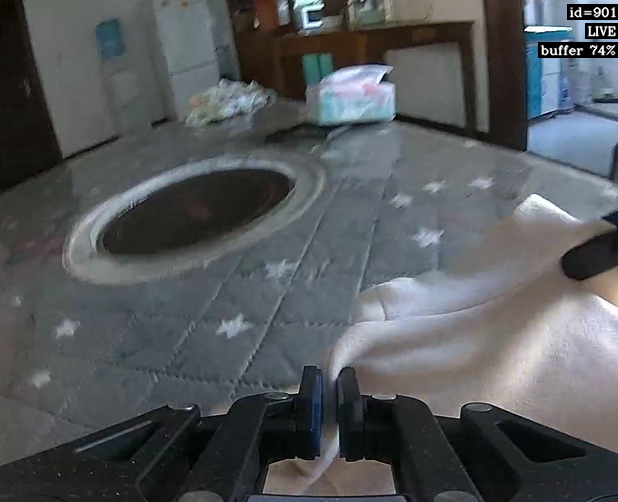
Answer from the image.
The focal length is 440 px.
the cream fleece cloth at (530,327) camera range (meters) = 0.2
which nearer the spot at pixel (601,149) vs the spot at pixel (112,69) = spot at pixel (601,149)
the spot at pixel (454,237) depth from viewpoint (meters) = 0.3
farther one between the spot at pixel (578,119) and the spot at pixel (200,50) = spot at pixel (200,50)
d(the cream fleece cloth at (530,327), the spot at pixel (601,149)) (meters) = 2.7
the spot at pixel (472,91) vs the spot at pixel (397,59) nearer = spot at pixel (472,91)
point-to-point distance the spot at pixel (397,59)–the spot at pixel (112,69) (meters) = 2.8
